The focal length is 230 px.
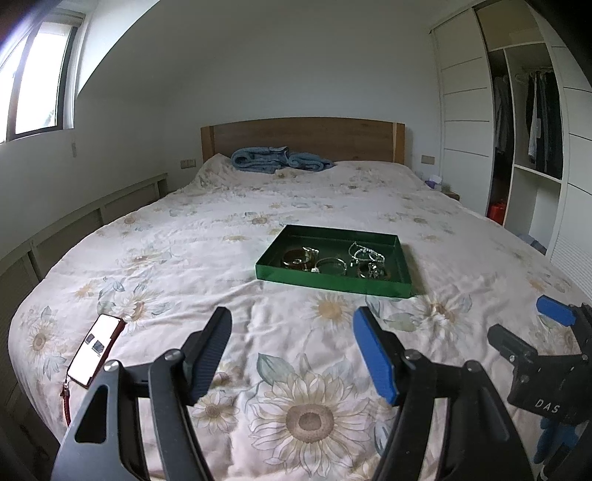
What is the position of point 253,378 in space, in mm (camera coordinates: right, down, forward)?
(-50, 162, 250)

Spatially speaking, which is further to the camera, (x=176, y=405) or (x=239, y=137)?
(x=239, y=137)

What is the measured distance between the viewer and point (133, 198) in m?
1.480

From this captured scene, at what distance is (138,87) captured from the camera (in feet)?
4.095

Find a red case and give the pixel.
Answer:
(97,348)

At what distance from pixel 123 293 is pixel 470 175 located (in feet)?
7.537

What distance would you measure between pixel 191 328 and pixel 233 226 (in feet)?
1.456

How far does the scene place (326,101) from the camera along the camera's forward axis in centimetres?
168.3

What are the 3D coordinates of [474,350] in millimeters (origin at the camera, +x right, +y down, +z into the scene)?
(276, 155, 237)

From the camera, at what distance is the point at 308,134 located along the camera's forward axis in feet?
5.736

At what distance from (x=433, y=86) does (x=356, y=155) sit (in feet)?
4.071

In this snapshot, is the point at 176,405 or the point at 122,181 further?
the point at 122,181

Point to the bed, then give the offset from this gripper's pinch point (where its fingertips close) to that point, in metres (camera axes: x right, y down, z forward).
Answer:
[229,207], offset (-0.268, -0.210, 0.793)

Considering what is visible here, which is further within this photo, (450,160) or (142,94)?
(450,160)

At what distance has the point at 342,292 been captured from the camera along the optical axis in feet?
1.305

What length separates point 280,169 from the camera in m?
1.565

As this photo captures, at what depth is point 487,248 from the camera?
0.510 meters

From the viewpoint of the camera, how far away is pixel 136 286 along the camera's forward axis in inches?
16.08

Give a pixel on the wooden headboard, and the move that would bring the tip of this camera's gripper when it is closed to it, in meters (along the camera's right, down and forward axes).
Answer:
[303, 138], offset (0.091, -0.971, 1.632)

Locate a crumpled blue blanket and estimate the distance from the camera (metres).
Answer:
[277,160], 1.556 metres

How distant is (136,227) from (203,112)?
1.549 m
